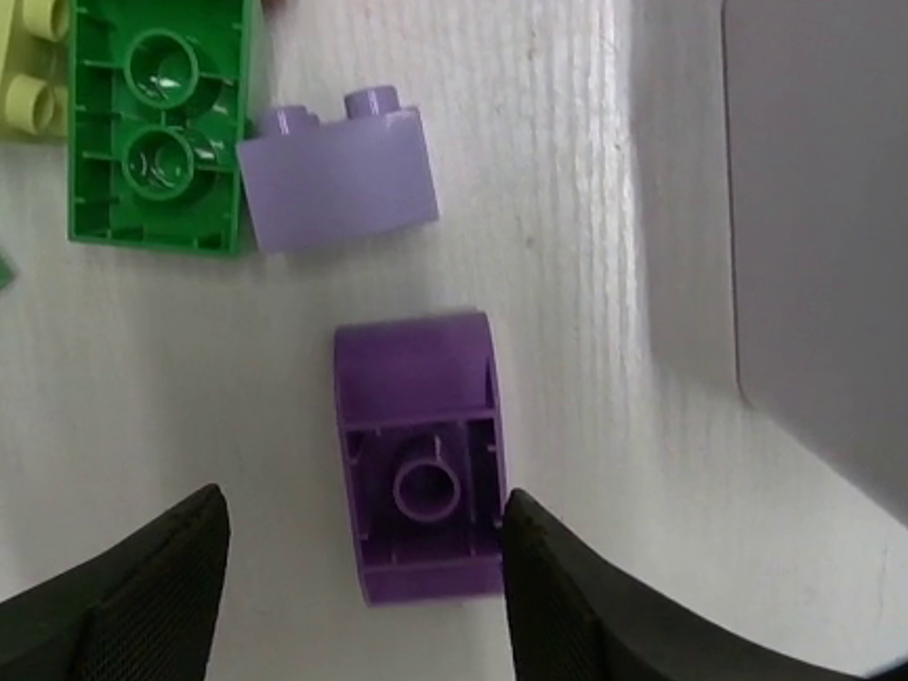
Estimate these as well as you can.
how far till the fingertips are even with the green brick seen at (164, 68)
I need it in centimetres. 6.4
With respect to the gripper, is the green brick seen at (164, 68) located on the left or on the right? left
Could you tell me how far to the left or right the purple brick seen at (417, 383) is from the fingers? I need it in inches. right by 0.4
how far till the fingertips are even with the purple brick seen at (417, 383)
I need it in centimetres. 2.5
